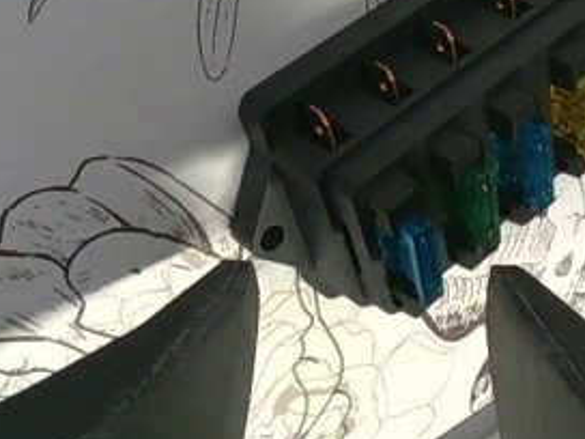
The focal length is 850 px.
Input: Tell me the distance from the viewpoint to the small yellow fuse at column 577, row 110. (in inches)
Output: 6.6 in
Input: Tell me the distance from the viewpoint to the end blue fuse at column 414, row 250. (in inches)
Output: 5.8 in
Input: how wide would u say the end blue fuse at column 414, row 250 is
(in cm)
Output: 1.0 cm
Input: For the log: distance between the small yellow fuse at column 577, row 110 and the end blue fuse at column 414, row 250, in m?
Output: 0.047 m
